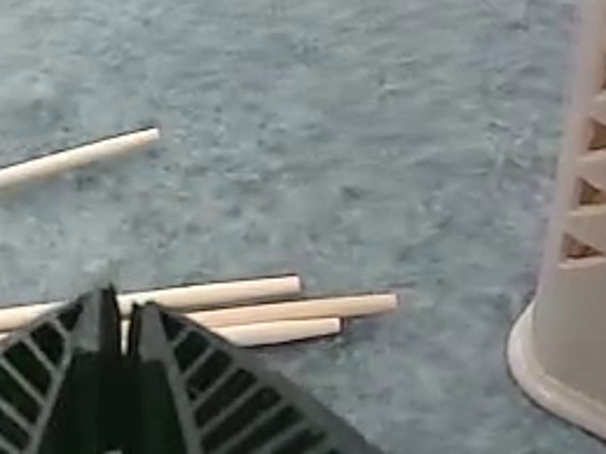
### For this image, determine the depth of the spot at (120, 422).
12.8 centimetres

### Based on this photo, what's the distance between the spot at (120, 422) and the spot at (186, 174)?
18.8 centimetres

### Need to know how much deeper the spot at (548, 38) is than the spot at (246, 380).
24.5 centimetres

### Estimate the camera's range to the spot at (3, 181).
30.8 centimetres

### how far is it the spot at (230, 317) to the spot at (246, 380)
15.6 centimetres

